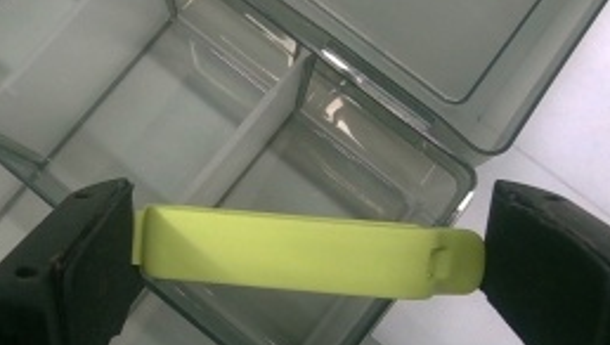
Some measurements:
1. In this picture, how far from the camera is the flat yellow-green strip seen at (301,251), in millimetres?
87
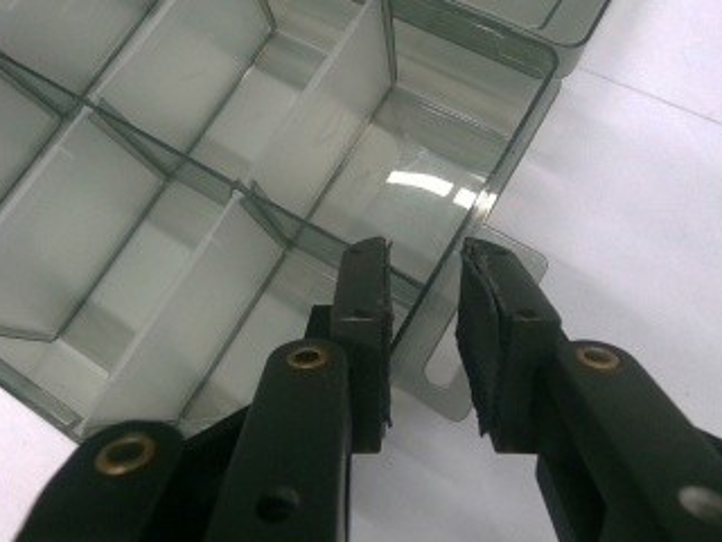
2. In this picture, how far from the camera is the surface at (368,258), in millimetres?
92
